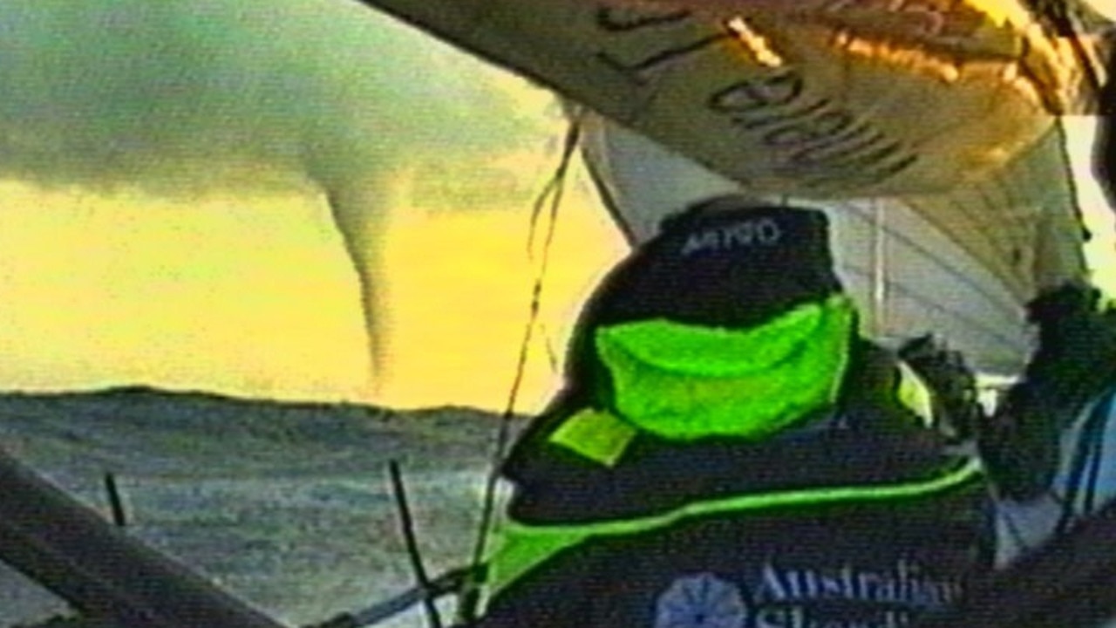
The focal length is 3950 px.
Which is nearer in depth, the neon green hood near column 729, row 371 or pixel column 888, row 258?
the neon green hood near column 729, row 371

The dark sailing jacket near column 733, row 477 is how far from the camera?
~4.19 m

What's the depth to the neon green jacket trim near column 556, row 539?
~4.30 m

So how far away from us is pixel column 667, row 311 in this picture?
~4.49 m

